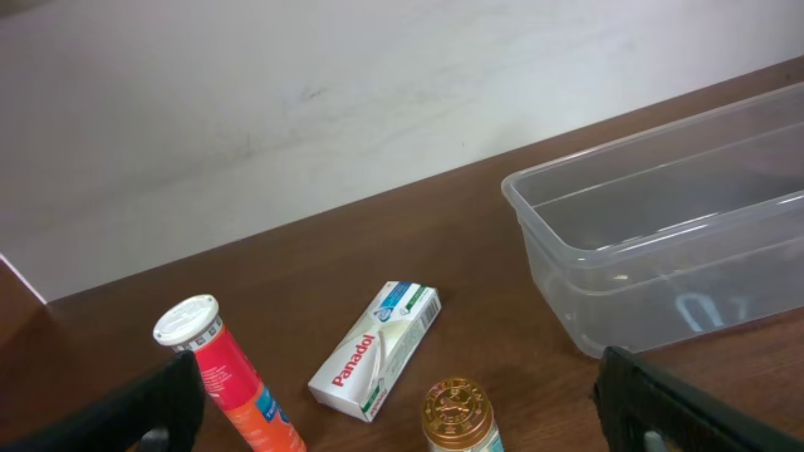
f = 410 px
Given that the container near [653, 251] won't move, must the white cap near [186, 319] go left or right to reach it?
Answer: right
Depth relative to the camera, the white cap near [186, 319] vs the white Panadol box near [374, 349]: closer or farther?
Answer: closer
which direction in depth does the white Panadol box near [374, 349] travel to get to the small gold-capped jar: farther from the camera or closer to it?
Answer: closer
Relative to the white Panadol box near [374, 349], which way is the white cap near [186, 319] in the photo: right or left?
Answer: left
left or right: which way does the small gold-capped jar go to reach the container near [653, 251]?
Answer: right
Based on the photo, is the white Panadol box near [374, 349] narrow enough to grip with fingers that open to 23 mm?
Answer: Nope
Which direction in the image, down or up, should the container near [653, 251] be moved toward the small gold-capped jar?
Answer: down
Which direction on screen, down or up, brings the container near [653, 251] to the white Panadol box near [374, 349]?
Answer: down
